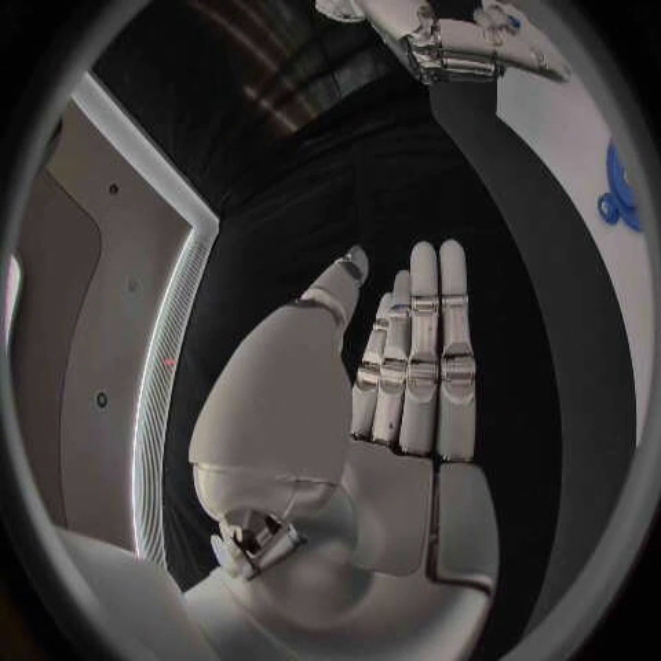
point (x=171, y=391) or point (x=332, y=171) in front:
Point (x=332, y=171).
point (x=256, y=287) or point (x=232, y=212) in front:
Point (x=256, y=287).
point (x=274, y=212) or point (x=222, y=193) in front:
Point (x=274, y=212).
